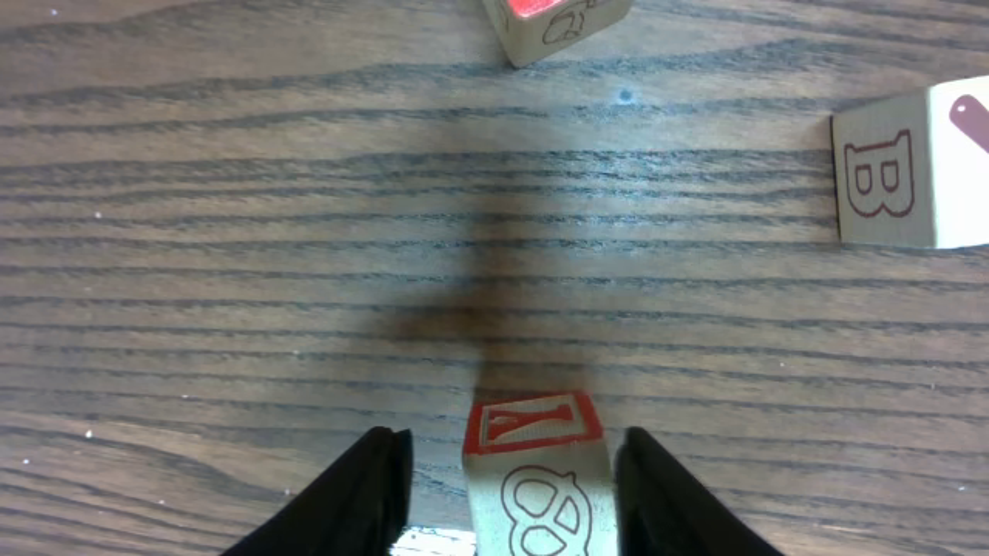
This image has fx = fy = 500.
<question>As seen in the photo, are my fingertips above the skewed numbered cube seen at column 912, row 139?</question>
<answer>No.</answer>
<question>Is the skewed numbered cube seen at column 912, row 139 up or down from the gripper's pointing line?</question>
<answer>Shift up.</answer>
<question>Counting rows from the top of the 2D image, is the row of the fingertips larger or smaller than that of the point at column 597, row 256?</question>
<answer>The row number is larger for the fingertips.</answer>
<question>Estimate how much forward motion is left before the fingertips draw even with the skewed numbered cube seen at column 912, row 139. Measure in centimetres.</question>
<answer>Still 2.7 cm.</answer>
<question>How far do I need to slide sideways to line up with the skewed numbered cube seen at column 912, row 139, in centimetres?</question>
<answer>8.1 cm right or so.</answer>
